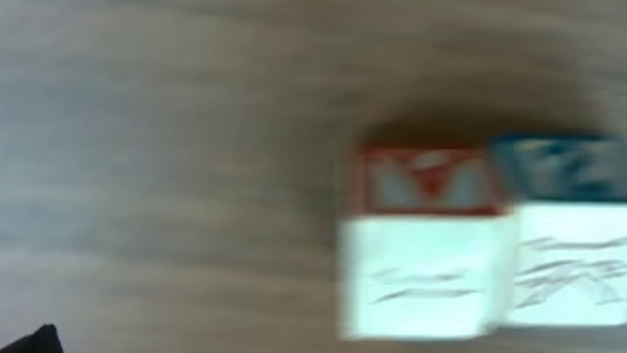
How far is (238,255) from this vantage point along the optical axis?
165 millimetres

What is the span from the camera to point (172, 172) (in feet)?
0.505

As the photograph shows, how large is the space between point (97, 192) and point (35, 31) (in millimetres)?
39

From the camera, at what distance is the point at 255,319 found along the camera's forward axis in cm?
17.6

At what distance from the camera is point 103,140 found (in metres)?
0.151

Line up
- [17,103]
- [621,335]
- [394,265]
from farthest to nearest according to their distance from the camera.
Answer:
[621,335]
[17,103]
[394,265]

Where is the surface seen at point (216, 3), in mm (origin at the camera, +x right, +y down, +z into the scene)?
(-19, -35, 133)

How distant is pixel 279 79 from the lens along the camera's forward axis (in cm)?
14.0

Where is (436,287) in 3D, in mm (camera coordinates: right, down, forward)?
(24, 21, 128)

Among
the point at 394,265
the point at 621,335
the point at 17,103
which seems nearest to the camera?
the point at 394,265

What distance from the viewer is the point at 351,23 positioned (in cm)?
13.3

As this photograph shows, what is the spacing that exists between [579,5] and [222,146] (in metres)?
0.083

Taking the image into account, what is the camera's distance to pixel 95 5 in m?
0.135

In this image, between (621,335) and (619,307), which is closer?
(619,307)

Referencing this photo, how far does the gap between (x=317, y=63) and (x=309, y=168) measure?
0.026m

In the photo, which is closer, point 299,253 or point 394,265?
point 394,265

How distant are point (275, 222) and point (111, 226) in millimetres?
39

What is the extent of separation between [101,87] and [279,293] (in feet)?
0.219

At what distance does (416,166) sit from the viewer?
5.41 inches

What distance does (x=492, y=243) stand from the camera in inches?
4.85

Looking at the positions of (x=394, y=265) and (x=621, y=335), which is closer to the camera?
(x=394, y=265)

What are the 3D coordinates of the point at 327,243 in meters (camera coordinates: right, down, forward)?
(0.004, 0.016, 0.162)
